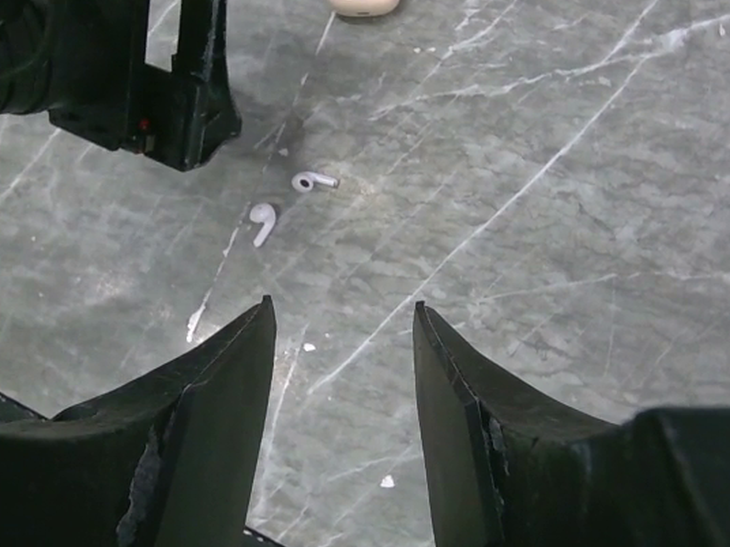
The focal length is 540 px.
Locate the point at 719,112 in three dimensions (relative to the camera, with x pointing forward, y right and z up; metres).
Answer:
(0.356, 0.240, 0.109)

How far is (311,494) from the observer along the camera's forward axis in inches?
14.90

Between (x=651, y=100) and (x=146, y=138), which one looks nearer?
(x=146, y=138)

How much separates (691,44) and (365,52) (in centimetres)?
22.5

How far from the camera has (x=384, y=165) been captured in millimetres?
381

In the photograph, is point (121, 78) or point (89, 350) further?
point (89, 350)

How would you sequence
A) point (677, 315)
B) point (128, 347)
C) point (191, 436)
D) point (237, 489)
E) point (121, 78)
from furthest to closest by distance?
point (128, 347) > point (677, 315) > point (121, 78) > point (237, 489) > point (191, 436)

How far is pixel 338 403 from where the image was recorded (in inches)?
14.90

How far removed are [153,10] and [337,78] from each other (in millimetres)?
160

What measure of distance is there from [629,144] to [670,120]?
3.2 cm

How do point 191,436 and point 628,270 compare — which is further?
point 628,270

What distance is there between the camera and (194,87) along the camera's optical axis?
0.272m

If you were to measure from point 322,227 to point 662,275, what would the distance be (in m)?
0.233

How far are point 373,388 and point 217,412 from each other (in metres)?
0.288

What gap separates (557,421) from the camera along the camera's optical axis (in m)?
0.073

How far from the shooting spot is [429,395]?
0.113 meters

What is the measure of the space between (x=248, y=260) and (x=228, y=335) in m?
0.279

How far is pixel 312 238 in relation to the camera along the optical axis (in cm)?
38.5

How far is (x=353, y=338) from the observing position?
37.9cm

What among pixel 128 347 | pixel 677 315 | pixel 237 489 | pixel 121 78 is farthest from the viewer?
pixel 128 347

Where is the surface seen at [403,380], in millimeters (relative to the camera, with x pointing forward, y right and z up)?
(374, 27, -74)

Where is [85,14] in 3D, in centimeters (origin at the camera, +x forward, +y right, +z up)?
(24.4, -13.2, 12.2)

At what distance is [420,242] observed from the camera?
1.233 ft
